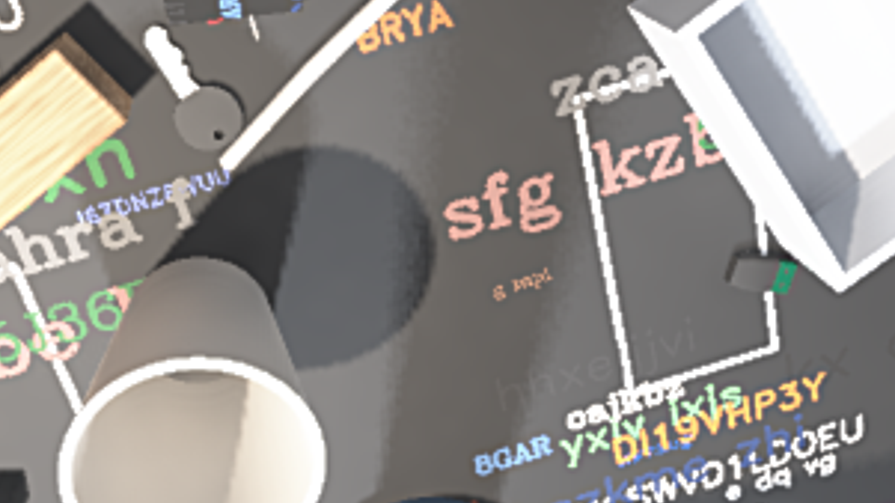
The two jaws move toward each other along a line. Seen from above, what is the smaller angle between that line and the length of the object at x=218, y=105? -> 51°.
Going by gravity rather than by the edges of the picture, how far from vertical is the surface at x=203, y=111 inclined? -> 90°.
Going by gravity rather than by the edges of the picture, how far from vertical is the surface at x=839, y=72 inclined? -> 90°.
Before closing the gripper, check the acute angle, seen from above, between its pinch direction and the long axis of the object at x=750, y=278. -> 10°.
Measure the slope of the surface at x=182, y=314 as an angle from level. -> 83°.
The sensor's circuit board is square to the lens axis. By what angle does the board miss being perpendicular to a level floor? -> 62°.
